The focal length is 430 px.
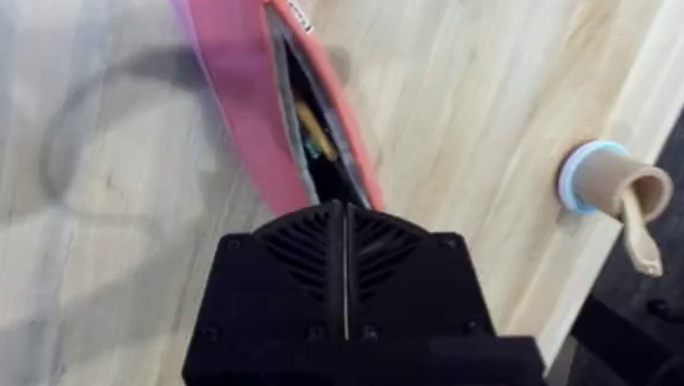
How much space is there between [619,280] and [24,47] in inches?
78.49

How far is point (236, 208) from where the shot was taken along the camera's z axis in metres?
0.373

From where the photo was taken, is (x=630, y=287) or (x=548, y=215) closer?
(x=548, y=215)

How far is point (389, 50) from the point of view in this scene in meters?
0.363

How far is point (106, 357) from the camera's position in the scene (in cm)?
38.7

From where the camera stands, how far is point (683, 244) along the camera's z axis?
1746mm

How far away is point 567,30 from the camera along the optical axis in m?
0.399

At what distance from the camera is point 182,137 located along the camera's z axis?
343 mm

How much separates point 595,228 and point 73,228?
0.521 meters

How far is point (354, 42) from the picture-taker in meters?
0.354

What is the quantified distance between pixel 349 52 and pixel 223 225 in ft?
0.600

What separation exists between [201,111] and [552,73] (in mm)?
325

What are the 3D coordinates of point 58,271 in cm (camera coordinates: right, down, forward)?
(-23.4, 6.4, 35.3)

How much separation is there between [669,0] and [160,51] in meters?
0.473

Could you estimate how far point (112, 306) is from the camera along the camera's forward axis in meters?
0.374

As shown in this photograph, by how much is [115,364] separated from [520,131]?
43.8cm

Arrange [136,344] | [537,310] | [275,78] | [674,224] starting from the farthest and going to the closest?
[674,224]
[537,310]
[136,344]
[275,78]

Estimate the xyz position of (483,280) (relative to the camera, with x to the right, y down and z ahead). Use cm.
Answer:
(15.3, 9.5, 46.9)

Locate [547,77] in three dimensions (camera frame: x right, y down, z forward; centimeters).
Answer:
(19.6, -11.1, 40.9)

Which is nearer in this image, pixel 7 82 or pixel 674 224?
pixel 7 82

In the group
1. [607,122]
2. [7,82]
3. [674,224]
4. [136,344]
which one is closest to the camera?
[7,82]

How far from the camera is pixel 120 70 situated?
0.317 m

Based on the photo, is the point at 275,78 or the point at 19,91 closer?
the point at 275,78
